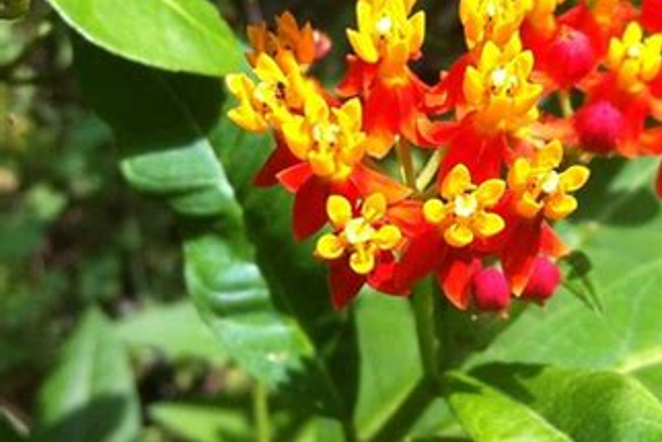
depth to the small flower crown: 225 millimeters
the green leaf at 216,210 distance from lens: 268 millimeters
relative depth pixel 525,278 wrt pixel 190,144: -42 millimeters
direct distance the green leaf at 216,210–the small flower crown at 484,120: 55 millimeters
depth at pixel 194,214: 267 millimeters
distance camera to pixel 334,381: 276 millimeters
